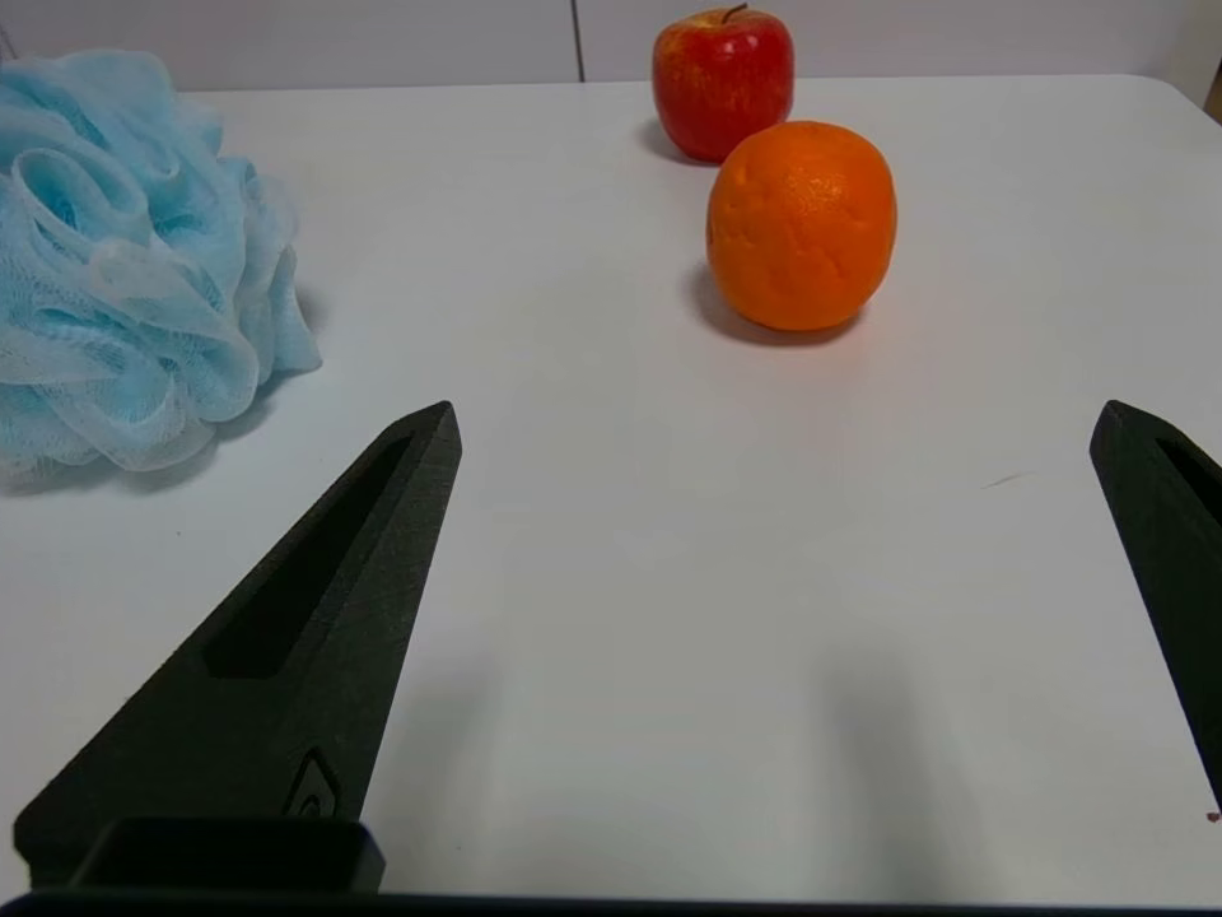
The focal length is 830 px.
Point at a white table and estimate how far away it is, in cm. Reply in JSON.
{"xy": [670, 611], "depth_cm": 23.4}
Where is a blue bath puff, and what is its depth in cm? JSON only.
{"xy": [91, 273], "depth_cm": 23.6}
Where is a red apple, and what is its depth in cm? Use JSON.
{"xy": [721, 79], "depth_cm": 42.7}
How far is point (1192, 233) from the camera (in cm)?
39.5
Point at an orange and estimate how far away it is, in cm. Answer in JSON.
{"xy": [801, 227], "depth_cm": 29.0}
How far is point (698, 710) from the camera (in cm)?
21.1
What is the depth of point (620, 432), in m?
0.294
